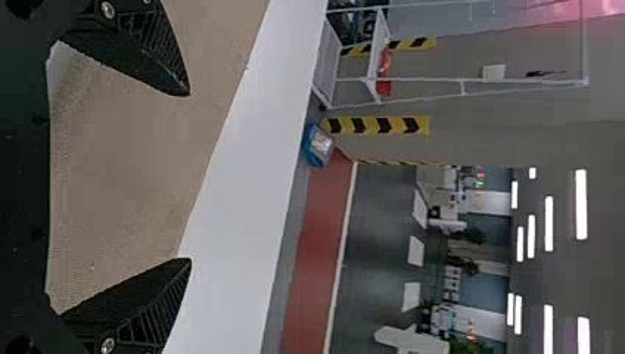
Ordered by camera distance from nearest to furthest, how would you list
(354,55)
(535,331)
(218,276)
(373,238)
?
(218,276), (354,55), (373,238), (535,331)

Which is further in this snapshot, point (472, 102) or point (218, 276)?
point (472, 102)

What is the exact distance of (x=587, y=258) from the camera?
15.758 ft

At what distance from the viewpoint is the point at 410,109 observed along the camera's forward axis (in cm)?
220.5

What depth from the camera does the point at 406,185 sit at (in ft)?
18.630

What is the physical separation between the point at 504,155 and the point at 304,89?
2230 millimetres

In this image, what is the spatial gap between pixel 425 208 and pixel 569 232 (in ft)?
9.506

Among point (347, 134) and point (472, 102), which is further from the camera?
point (347, 134)

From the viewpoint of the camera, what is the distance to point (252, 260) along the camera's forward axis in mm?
489

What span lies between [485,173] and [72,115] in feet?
41.925

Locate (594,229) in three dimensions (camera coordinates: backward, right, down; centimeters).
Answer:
(-462.5, 404.7, 78.3)

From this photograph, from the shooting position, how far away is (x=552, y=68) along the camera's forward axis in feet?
6.187

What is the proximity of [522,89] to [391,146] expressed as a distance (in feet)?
3.207

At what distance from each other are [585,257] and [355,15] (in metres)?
5.095

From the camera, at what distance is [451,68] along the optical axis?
2172mm

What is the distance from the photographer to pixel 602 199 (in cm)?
448.2

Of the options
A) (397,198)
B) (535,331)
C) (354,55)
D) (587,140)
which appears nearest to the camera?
(587,140)

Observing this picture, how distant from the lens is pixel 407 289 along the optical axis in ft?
20.599

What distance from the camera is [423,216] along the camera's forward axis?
25.020 ft

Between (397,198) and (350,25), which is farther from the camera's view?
(397,198)

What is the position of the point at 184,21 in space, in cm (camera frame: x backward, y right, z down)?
(-34.7, -14.4, -16.8)

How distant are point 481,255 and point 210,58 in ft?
47.090

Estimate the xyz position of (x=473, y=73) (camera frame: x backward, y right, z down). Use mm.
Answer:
(-2091, 1030, -675)
